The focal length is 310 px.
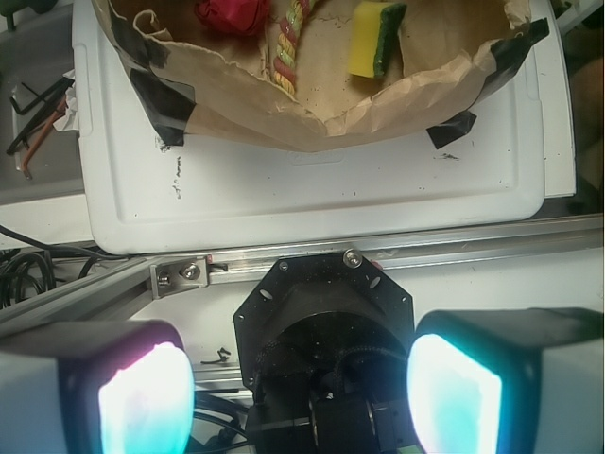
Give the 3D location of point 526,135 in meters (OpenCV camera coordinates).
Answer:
(0.214, -0.085, 0.264)

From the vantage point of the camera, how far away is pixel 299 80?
0.26 metres

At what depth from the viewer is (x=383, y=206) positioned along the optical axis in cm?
26.2

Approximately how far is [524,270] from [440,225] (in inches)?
3.70

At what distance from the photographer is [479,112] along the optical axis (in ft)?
0.87

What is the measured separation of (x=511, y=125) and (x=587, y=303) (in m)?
0.19

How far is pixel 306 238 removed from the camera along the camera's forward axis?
10.31 inches

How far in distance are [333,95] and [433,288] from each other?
0.19 metres

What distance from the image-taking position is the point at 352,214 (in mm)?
262

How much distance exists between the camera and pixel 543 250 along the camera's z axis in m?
0.27

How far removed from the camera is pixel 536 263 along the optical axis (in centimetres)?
27.0

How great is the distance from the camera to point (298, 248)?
263 mm

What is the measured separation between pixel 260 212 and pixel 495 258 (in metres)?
0.21

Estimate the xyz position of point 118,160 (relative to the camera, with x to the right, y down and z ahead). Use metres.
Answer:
(-0.144, -0.060, 0.262)

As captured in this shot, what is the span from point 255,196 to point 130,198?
0.11m

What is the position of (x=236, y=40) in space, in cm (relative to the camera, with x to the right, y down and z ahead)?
(-4.2, -15.7, 25.0)

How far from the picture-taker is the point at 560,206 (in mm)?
272
